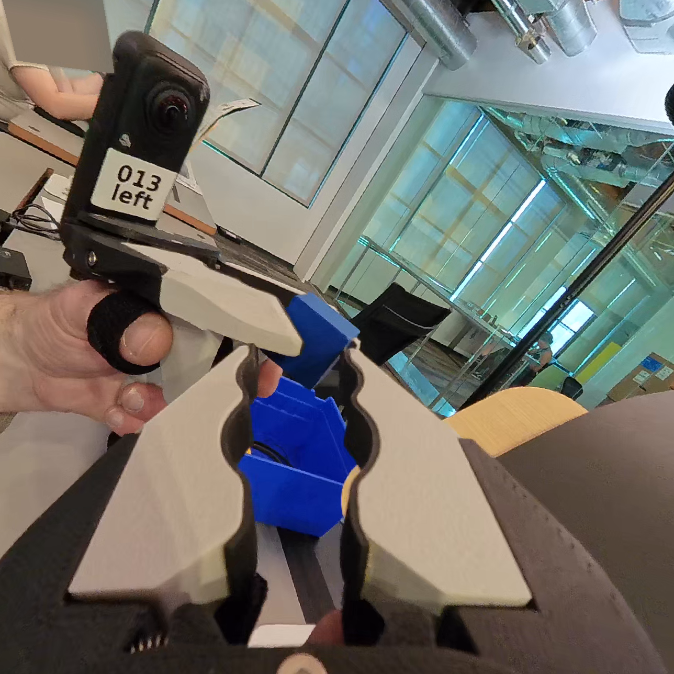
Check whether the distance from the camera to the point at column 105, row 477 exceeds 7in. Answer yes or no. no
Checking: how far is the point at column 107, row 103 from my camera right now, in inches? 7.9in
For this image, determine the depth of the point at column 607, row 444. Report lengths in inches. 14.4in
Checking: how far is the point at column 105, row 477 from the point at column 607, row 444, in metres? 0.400m
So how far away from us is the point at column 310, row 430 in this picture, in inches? 26.2in
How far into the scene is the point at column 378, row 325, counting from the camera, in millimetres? 1303mm
